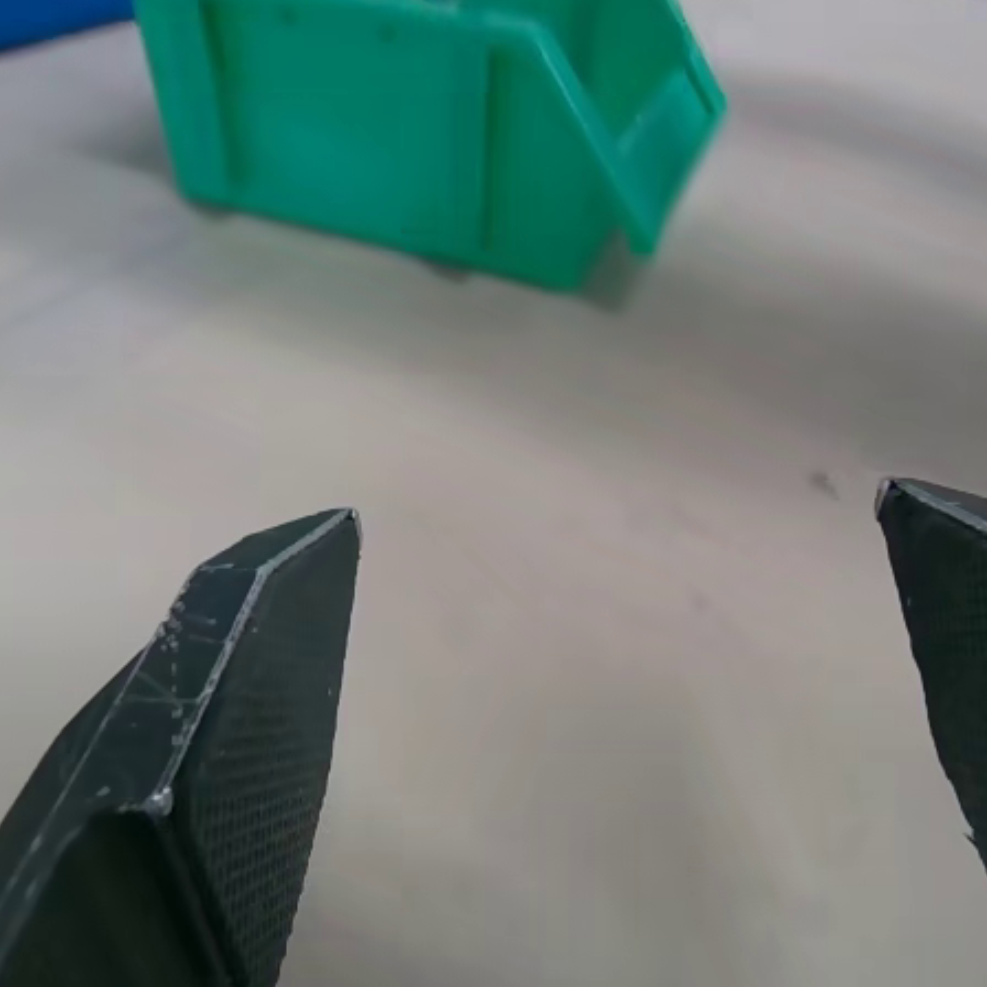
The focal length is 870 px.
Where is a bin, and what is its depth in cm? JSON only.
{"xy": [432, 106], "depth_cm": 23.8}
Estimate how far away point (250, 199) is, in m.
0.291
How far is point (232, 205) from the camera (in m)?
0.297
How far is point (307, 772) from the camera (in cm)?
8.0
